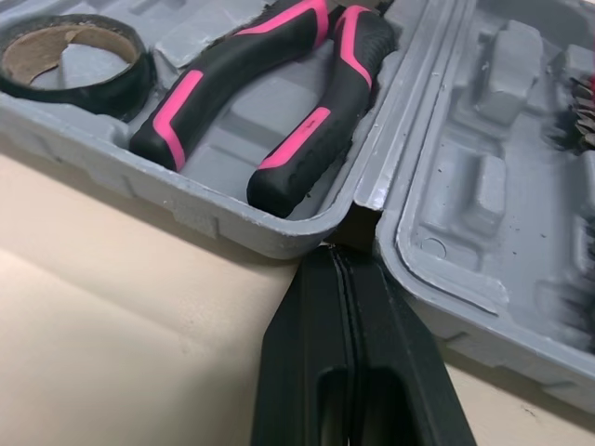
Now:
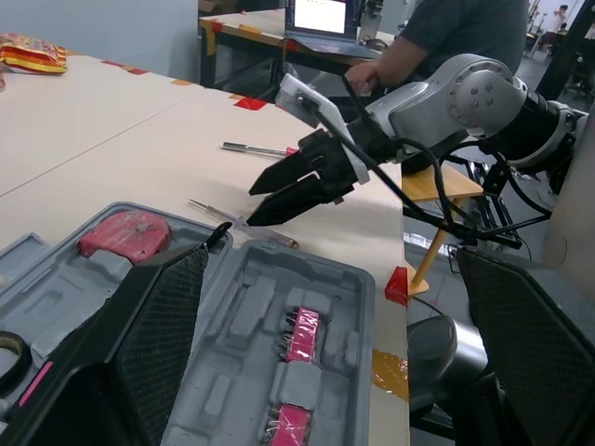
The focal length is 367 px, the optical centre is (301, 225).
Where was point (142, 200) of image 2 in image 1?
out of view
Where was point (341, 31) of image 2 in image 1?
out of view
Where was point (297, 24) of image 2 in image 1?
out of view
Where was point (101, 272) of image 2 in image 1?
out of view
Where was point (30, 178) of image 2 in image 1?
out of view
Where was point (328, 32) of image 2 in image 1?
out of view
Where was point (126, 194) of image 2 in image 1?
out of view
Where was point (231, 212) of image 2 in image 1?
out of view
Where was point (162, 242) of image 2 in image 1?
out of view
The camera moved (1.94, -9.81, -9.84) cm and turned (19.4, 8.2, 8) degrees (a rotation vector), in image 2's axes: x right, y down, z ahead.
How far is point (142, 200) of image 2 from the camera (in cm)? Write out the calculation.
Match in image 1: out of view, so can't triangulate
Estimated depth: about 35.9 cm
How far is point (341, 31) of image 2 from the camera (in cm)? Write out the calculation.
Match in image 1: out of view, so can't triangulate
Estimated depth: about 128.0 cm
